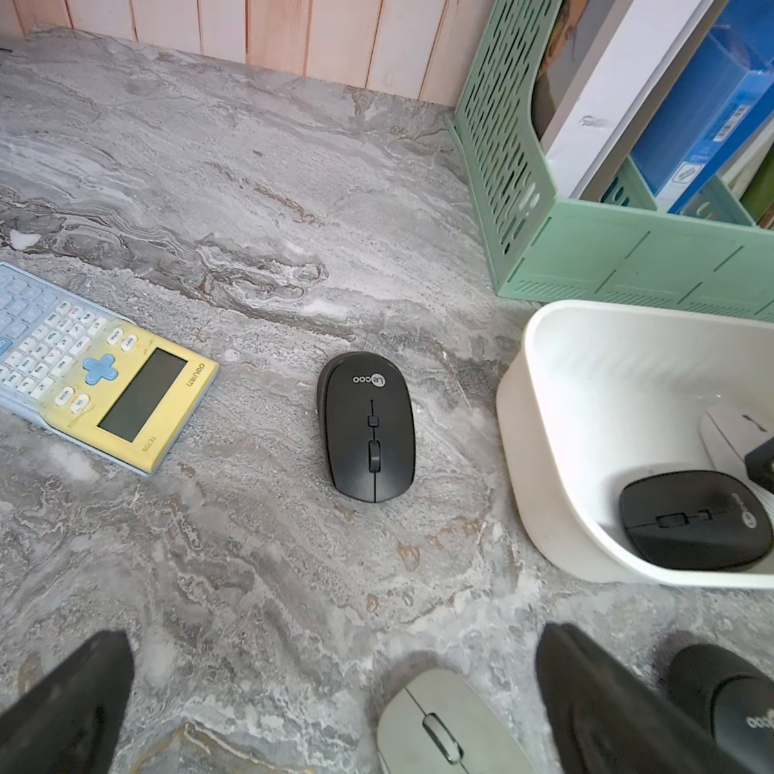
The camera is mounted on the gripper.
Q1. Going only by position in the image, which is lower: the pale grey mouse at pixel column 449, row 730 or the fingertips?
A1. the pale grey mouse at pixel column 449, row 730

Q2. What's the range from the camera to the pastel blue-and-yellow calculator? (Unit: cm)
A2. 25.7

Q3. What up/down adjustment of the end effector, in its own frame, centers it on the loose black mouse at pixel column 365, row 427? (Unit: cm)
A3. 4.4 down

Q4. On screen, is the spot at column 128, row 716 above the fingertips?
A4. no

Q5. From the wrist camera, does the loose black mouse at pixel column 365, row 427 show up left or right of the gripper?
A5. right

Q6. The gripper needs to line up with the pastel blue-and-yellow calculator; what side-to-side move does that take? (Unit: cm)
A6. 16.2 to the left

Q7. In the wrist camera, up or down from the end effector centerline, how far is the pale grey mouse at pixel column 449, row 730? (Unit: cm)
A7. 12.2 down

